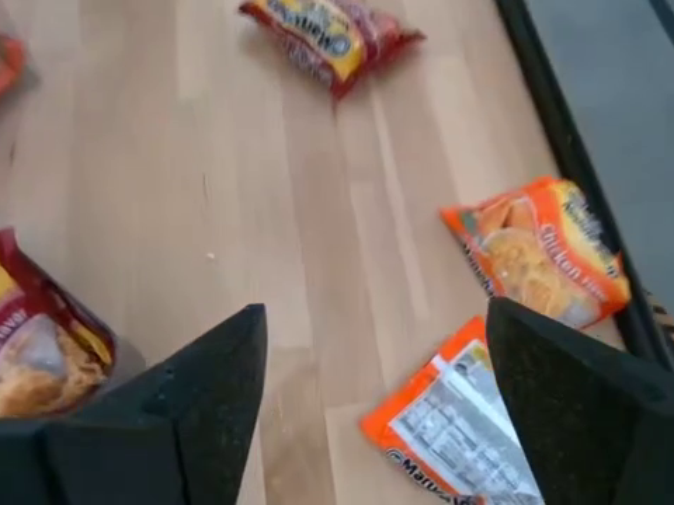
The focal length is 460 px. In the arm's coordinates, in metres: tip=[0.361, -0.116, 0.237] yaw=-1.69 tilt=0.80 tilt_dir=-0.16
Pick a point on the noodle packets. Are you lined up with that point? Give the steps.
Noodle packets: at (538, 260)
Going straight down, the gripper lands at: (325, 421)
Gap right in the picture ≈ 0.157 m
Gap up in the picture ≈ 0.110 m
Picture right, in the arm's axes = (cos(yaw), sin(yaw)) = (cos(-1.69), sin(-1.69)) = (-0.119, -0.993)
Picture up, in the arm's axes = (-sin(yaw), cos(yaw)) = (0.993, -0.119)
Move = gap right · picture right + gap up · picture up = 0.157 · (-0.119, -0.993) + 0.110 · (0.993, -0.119) = (0.091, -0.169) m
Target = tip + move = (0.361, -0.116) + (0.091, -0.169) = (0.452, -0.285) m
Distance to move = √(0.091² + (-0.169)²) = 0.192 m
Lined up (within 0.02 m)? 0.192 ≥ 0.02, so no
